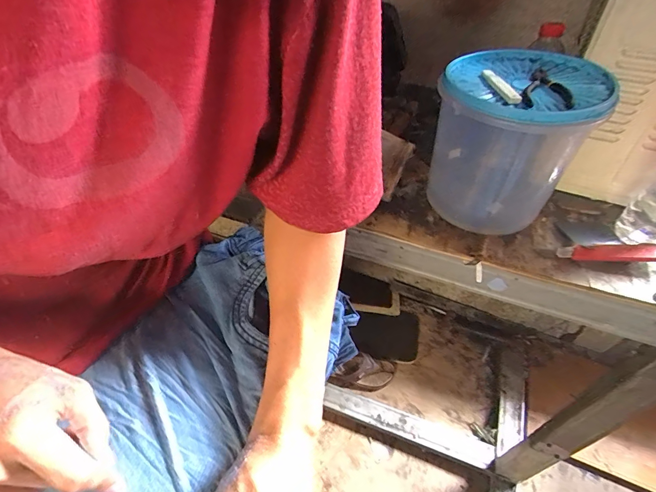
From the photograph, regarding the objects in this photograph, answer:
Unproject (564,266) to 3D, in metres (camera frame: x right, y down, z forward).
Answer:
(0.322, 0.029, 0.495)

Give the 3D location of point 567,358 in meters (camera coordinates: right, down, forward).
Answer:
(0.800, 0.377, 1.214)

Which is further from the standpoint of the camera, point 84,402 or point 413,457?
point 413,457

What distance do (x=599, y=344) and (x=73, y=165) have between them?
151.9 centimetres

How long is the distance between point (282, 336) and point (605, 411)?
0.68m

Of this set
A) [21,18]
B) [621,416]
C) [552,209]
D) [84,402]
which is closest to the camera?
[21,18]

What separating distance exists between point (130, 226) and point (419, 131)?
0.62 metres

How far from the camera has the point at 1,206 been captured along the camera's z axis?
0.19 meters

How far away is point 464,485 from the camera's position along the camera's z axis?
102.4cm

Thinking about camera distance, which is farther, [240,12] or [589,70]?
[589,70]

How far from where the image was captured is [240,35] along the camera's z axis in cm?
20.3

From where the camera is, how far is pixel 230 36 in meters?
0.20

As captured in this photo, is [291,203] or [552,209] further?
[552,209]

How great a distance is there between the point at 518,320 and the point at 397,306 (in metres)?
0.41

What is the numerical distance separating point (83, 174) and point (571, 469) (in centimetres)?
137.3

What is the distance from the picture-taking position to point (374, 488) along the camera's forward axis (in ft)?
3.37

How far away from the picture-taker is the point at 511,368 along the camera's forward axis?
1218 mm

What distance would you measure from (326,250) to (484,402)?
1101mm

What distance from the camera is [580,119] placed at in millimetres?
384

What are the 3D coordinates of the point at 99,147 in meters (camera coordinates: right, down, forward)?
(-0.127, -0.055, 0.202)

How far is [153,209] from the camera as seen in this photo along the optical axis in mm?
250

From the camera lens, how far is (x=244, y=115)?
0.23 m

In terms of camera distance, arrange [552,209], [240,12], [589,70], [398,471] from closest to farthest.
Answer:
[240,12] < [589,70] < [552,209] < [398,471]
